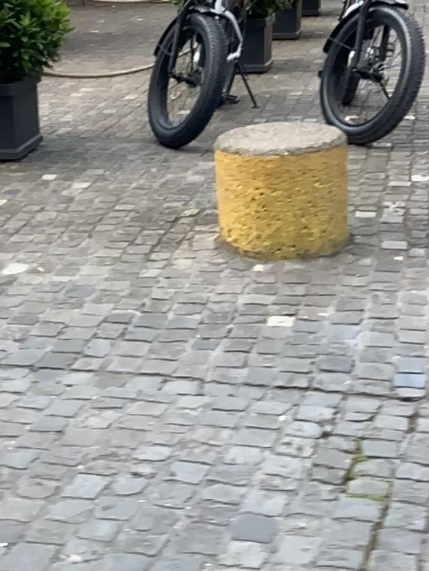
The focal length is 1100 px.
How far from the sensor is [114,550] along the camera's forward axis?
2.31 meters

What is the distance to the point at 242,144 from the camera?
4013 mm

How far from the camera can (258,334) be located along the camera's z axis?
3.42 metres

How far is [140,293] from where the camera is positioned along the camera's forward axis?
149 inches

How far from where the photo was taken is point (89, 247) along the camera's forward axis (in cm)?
428

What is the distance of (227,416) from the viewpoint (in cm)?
290

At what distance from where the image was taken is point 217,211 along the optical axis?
4.02 metres

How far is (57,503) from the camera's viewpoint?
2.50 m
